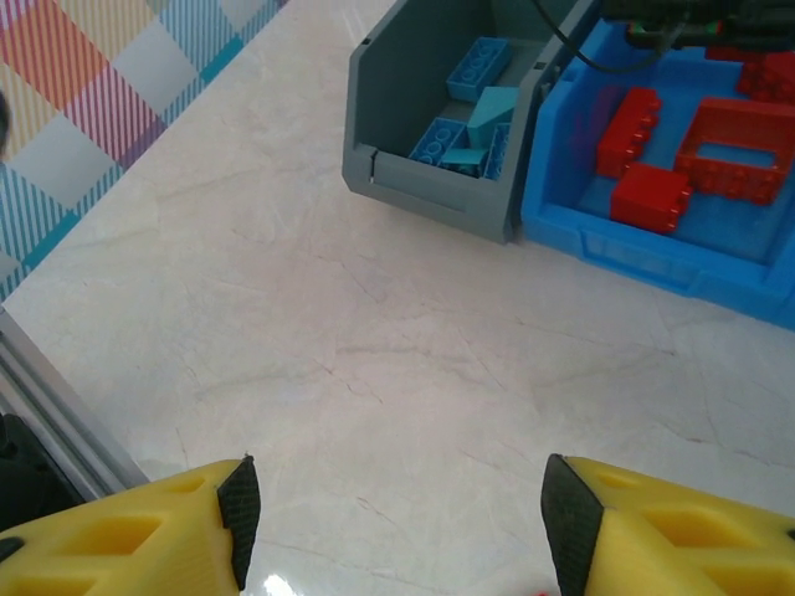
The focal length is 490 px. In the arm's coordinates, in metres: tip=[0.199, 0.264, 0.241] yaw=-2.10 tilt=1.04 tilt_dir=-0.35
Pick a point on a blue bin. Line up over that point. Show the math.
Blue bin: pixel (704, 255)
Where the gripper would land: (516, 559)
Error right in the image: about 0.130 m
Error up in the image: about 0.143 m
Image right, in the arm's axes = (cos(yaw), sin(yaw)) = (cos(-2.10), sin(-2.10)) = (-0.505, -0.863)
Image up, in the arm's axes = (-sin(yaw), cos(yaw)) = (0.863, -0.505)
Move = error right * image right + error up * image up = 0.130 * (-0.505, -0.863) + 0.143 * (0.863, -0.505) = (0.058, -0.184) m
Target = tip + move = (0.199, 0.264) + (0.058, -0.184) = (0.257, 0.080) m
Length of the move = sqrt(0.058^2 + (-0.184)^2) = 0.193 m
Already lined up (within 0.02 m)? 0.193 >= 0.02, so no
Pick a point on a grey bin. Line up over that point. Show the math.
Grey bin: pixel (401, 67)
Where the gripper would land: (516, 559)
Error right in the image: about -0.033 m
Error up in the image: about 0.348 m
Image right, in the arm's axes = (cos(yaw), sin(yaw)) = (cos(-2.10), sin(-2.10)) = (-0.505, -0.863)
Image up, in the arm's axes = (-sin(yaw), cos(yaw)) = (0.863, -0.505)
Move = error right * image right + error up * image up = -0.033 * (-0.505, -0.863) + 0.348 * (0.863, -0.505) = (0.317, -0.147) m
Target = tip + move = (0.199, 0.264) + (0.317, -0.147) = (0.516, 0.117) m
Length of the move = sqrt(0.317^2 + (-0.147)^2) = 0.349 m
Already lined up (within 0.02 m)? 0.349 >= 0.02, so no
